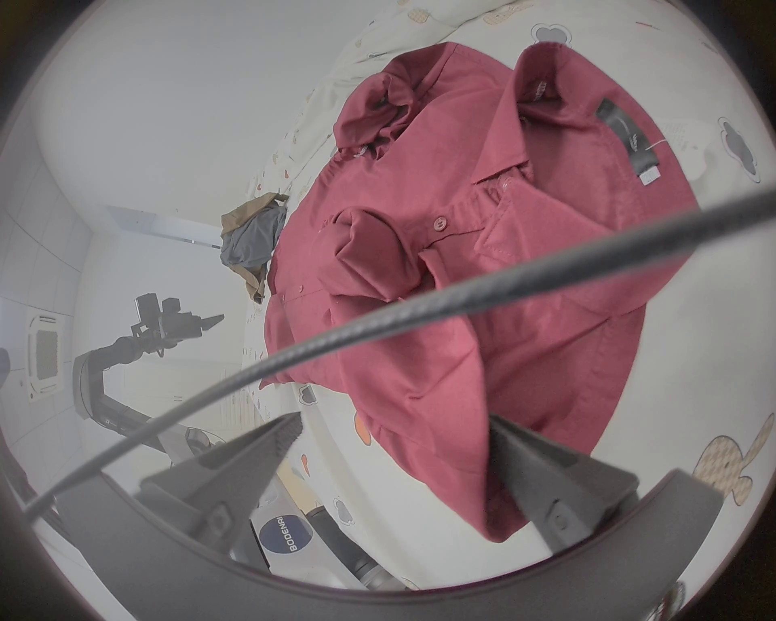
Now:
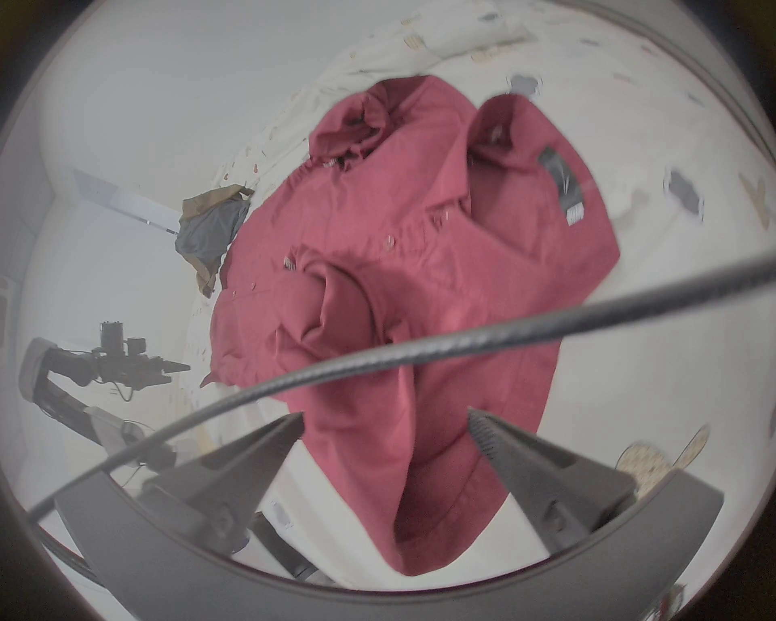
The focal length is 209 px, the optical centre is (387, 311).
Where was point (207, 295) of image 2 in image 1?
[259, 301]
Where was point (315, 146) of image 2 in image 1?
[342, 138]
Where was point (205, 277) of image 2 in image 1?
[255, 285]
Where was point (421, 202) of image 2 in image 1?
[471, 175]
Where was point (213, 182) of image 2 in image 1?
[247, 194]
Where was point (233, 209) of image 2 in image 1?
[271, 216]
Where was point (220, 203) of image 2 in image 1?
[257, 213]
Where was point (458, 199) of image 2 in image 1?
[516, 165]
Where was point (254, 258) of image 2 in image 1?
[298, 260]
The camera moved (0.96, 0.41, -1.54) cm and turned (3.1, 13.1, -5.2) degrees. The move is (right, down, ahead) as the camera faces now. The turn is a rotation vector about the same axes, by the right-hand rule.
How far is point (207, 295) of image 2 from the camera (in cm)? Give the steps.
Same point in image 1: (259, 301)
Lens distortion: too large to triangulate
Depth by eye ≈ 63.9 cm
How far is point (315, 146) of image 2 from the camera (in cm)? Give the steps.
Same point in image 1: (342, 138)
Lens distortion: too large to triangulate
Depth by eye ≈ 22.5 cm
